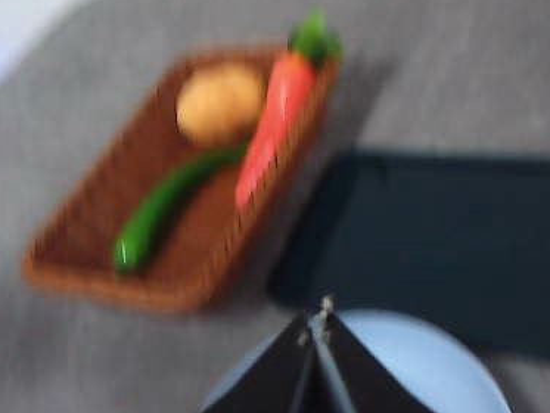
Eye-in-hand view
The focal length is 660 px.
Point to a dark rectangular tray, then give the depth in inches. Return JSON.
Answer: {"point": [487, 250], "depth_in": 17.4}
